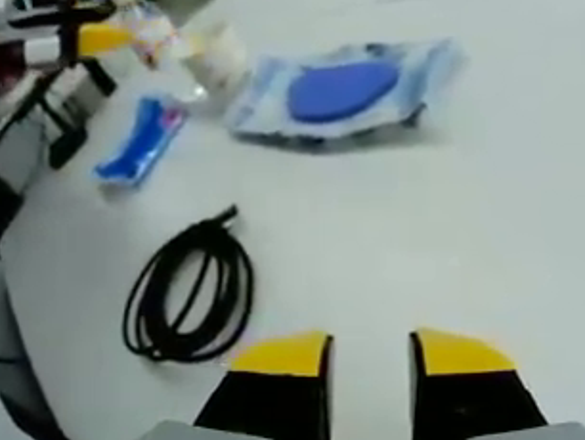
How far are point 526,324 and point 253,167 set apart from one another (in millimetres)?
251

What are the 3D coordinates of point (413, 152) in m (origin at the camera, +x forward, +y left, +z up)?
(0.263, -0.082, 0.045)

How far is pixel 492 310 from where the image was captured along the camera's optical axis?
177 millimetres

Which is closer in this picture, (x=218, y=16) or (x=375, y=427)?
(x=375, y=427)

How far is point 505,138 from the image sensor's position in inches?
8.94

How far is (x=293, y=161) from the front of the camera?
0.322 metres

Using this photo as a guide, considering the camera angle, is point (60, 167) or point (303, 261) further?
point (60, 167)

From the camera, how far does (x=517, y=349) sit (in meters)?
0.160

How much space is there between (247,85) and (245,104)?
2.4 cm

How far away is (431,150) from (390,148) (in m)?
0.031

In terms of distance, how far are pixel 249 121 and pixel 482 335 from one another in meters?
0.284

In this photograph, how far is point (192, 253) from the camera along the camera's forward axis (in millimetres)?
320

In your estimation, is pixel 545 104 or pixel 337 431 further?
pixel 545 104

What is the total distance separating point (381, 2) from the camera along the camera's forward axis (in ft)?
1.380

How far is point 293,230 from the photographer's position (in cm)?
27.8

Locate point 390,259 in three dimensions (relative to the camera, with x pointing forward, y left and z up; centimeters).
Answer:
(22.5, -5.5, -2.3)

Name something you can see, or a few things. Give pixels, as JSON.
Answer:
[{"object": "cable", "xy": [186, 297]}]

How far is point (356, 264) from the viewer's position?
0.772 feet
